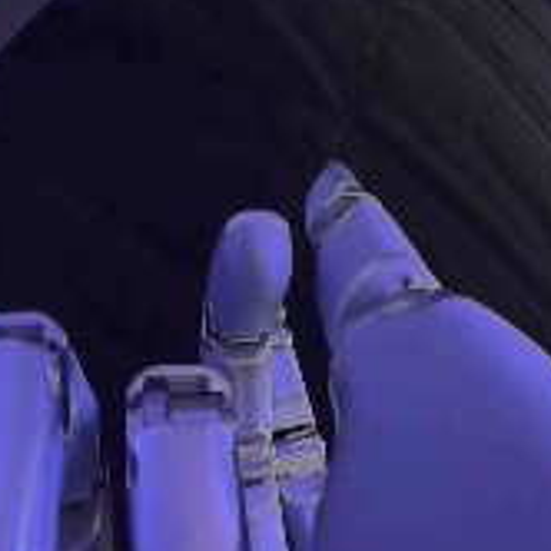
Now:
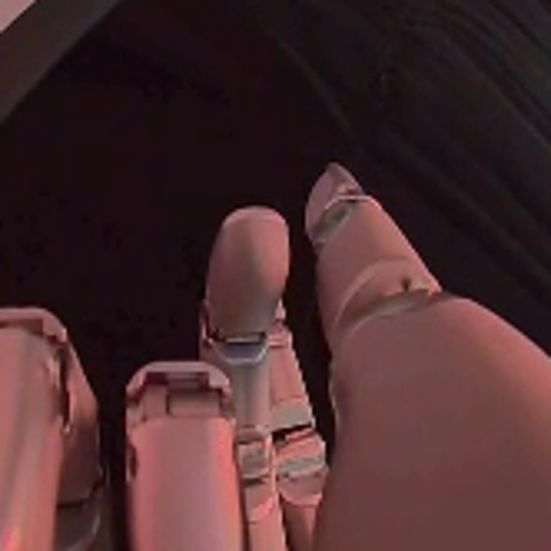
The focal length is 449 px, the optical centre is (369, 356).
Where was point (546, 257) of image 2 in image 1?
[530, 238]
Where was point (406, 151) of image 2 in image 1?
[393, 125]
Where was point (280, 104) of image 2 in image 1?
[266, 73]
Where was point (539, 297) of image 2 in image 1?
[523, 277]
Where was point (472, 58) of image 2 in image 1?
[463, 37]
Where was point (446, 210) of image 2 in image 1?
[431, 187]
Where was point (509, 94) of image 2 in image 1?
[499, 75]
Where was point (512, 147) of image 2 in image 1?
[500, 128]
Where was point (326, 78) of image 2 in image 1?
[314, 49]
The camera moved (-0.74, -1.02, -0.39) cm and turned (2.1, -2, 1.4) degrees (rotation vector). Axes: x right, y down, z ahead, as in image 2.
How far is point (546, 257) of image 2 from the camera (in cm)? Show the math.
Same point in image 1: (530, 238)
Lens distortion: too large to triangulate
Estimated depth ≈ 125.1 cm
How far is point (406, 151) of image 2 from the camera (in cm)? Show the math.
Same point in image 1: (393, 125)
Lens distortion: too large to triangulate
Estimated depth ≈ 106.6 cm
